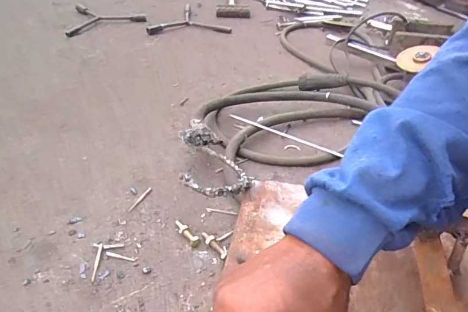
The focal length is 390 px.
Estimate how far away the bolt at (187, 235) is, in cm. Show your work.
Opposite edges: (175, 221), (198, 245)
Real size parallel to the image plane: about 3.9 cm
Size in pixels = sqrt((198 - 175)^2 + (245 - 221)^2) = 33 px
Distance = focal length * real size / size in pixels = 390 * 3.9 / 33 = 46.1 cm
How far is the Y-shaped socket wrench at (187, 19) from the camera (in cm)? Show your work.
Opposite edges: (145, 30), (231, 28)
Real size parallel to the image plane: about 23.6 cm
Size in pixels = sqrt((231 - 145)^2 + (30 - 28)^2) = 86 px
Distance = focal length * real size / size in pixels = 390 * 23.6 / 86 = 107.0 cm
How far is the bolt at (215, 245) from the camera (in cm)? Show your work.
Opposite edges: (202, 232), (226, 256)
Real size parallel to the image plane: about 3.8 cm
Size in pixels = sqrt((226 - 202)^2 + (256 - 232)^2) = 34 px
Distance = focal length * real size / size in pixels = 390 * 3.8 / 34 = 43.6 cm
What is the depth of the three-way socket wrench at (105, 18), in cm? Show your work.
Opposite edges: (64, 32), (146, 16)
Real size parallel to the image plane: about 23.2 cm
Size in pixels = sqrt((146 - 64)^2 + (32 - 16)^2) = 84 px
Distance = focal length * real size / size in pixels = 390 * 23.2 / 84 = 107.7 cm
